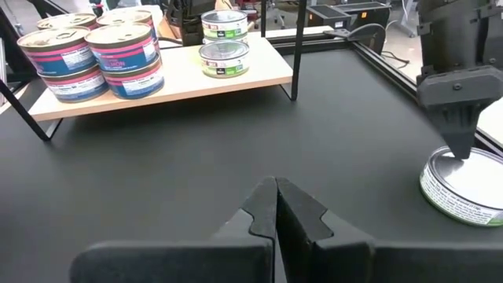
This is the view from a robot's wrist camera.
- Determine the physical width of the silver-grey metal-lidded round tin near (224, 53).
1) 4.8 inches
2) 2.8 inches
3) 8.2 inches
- 2
